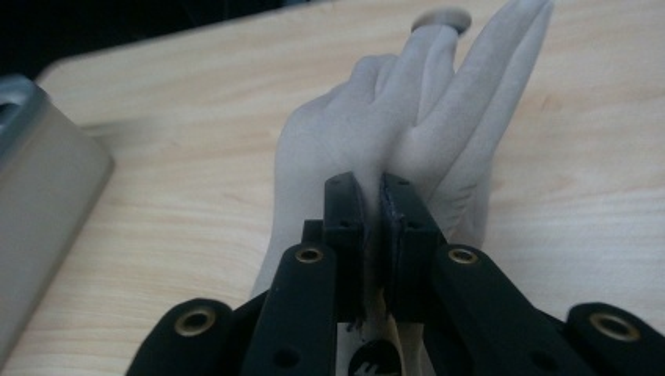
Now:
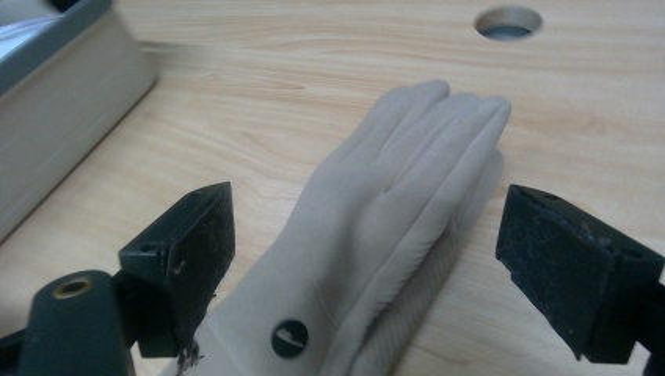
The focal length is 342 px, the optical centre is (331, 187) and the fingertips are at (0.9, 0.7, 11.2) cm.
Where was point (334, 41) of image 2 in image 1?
[285, 80]
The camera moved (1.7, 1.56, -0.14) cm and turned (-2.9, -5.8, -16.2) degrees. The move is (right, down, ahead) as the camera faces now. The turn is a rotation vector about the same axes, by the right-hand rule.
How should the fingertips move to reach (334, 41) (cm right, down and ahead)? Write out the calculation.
Match in image 1: (285, 80)
Lens distortion: small
Without the rotation = (285, 80) rotated by (2.9, 5.8, 16.2) degrees = (353, 57)
Parallax in x = 353 − 334 = 19 px
Pixels from centre = 353 − 331 = 22 px
Depth = (focal length × move right − pixels from centre × move ahead) ÷ parallax = (342 × 1.7 − 22 × (-0.14)) ÷ 19 = (581.4 − (-3.08)) ÷ 19 = 584.48 ÷ 19 = 30.8 cm
Right of the camera = (x − centre x) × depth ÷ focal length = (334 − 331) × 30.8 ÷ 342 = 0.3 cm
Down from the camera = (y − centre y) × depth ÷ focal length = (41 − 187) × 30.8 ÷ 342 = -13.1 cm
From the fingertips = (right, down, depth) − fingertips = (0.3, -13.1, 30.8) − (0.9, 0.7, 11.2) = (-0.6, -13.8, 19.6) cm
Would the fingertips close on that exact spot? no
